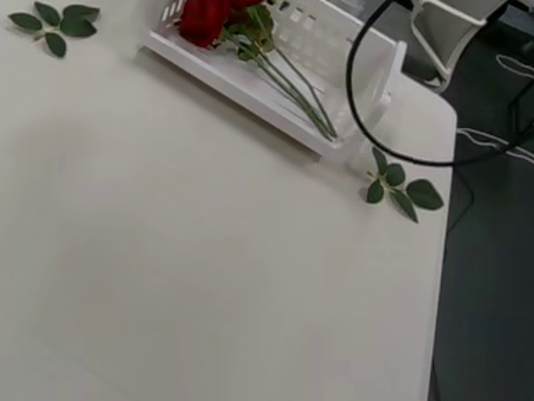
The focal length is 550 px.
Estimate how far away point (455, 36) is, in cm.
184.9
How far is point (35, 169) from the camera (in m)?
0.561
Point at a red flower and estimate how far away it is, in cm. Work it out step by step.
Position in the image: (202, 20)
Opposite edges: (184, 8), (223, 25)
Size in pixels = √((223 − 184)² + (25 − 8)²) = 43 px
Actual size ≈ 6.1 cm
Distance from the camera = focal length × actual size ÷ size in pixels = 550 × 6.1 ÷ 43 = 78.0 cm
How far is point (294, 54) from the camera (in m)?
0.947
